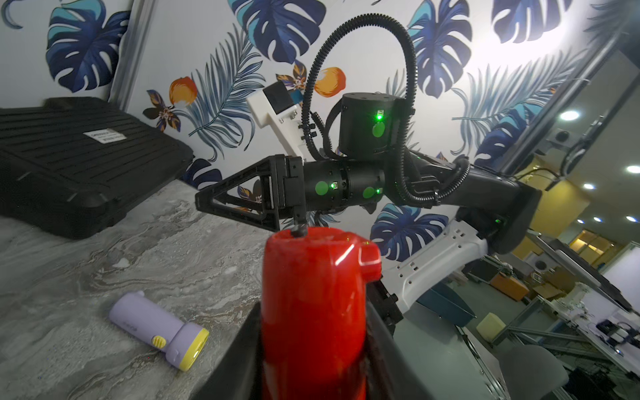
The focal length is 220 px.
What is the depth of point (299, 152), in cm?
26.8
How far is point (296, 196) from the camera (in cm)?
22.8
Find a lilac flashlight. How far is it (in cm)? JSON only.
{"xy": [136, 314], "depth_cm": 28.9}
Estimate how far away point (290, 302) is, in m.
0.067
